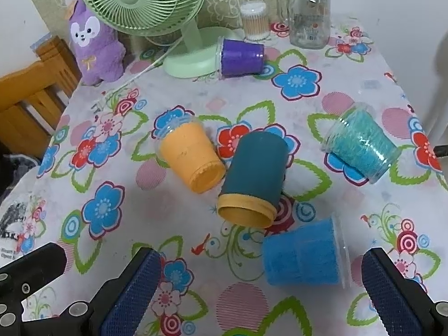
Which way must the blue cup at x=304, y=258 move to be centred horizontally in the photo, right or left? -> Left
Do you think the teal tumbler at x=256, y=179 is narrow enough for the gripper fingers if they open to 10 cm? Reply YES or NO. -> YES
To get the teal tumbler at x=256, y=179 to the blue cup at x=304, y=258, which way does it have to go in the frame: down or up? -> Down
